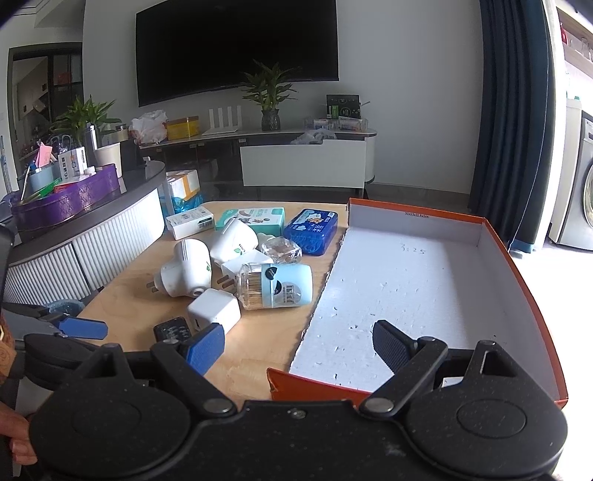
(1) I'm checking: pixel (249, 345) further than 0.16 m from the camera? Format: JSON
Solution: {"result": true}
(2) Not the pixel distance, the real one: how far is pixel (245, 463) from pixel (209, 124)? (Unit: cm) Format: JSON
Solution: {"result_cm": 184.8}
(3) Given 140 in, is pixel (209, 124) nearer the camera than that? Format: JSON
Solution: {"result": true}
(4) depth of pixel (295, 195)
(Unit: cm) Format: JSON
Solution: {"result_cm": 162.5}
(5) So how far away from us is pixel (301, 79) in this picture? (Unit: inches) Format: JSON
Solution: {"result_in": 51.9}
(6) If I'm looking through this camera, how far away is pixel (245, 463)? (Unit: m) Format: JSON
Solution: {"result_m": 0.040}
